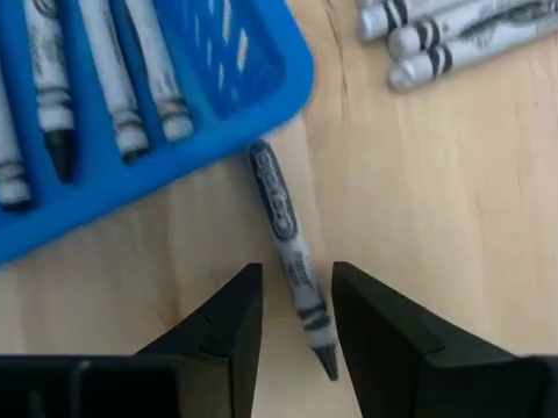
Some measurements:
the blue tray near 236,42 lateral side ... Left
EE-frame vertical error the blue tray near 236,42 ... Up: 6.1 centimeters
